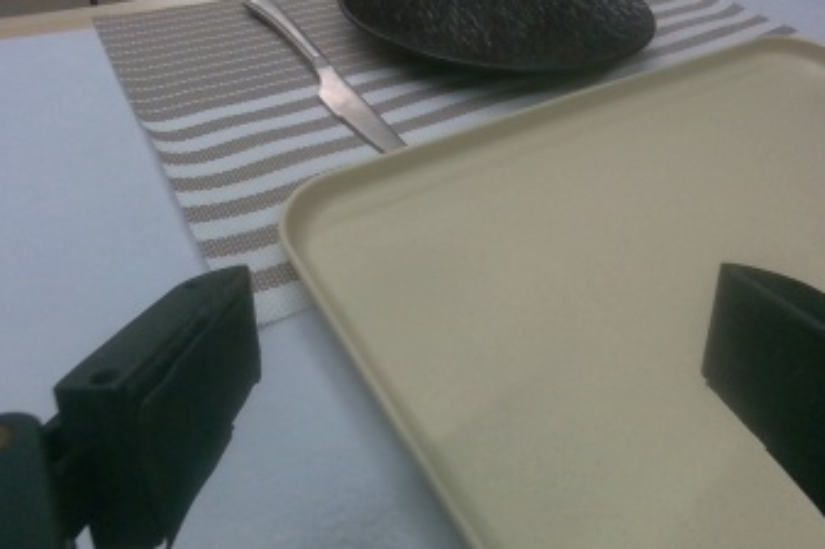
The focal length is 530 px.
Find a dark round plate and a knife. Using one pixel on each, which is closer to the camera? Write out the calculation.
Dark round plate: at (518, 18), depth ≈ 36.5 cm
Knife: at (340, 98), depth ≈ 29.4 cm
Compare the depths: 29.4 < 36.5
Closer: knife
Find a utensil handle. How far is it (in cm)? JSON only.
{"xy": [262, 6], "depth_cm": 36.5}
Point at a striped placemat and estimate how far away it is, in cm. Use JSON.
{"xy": [218, 86], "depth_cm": 29.7}
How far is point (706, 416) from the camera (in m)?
0.172
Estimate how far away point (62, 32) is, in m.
0.333
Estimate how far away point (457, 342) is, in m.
0.184
